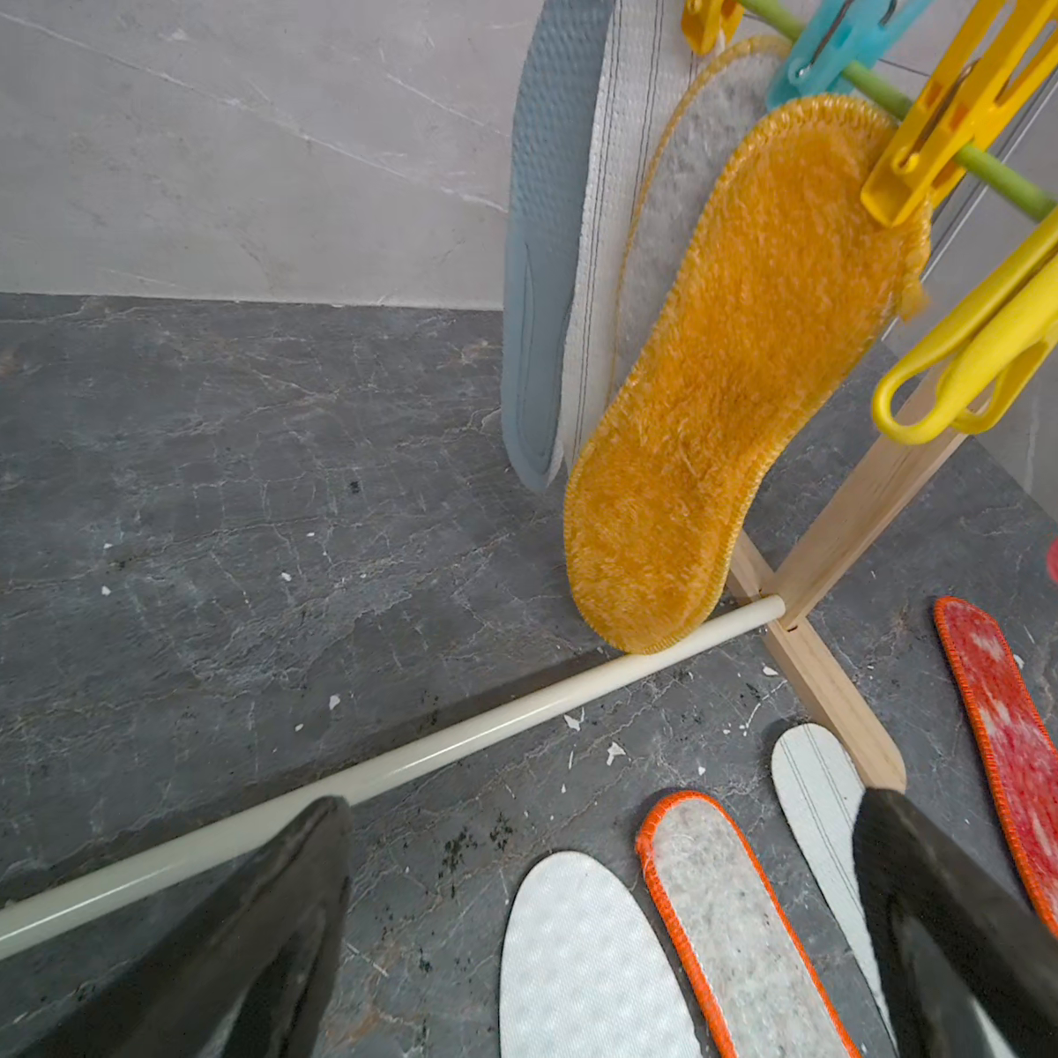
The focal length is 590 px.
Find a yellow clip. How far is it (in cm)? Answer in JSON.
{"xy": [970, 100], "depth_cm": 12.1}
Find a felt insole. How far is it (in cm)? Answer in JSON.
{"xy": [793, 284], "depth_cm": 16.0}
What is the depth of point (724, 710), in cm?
32.5
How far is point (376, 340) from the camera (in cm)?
43.0
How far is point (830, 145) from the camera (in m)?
0.14
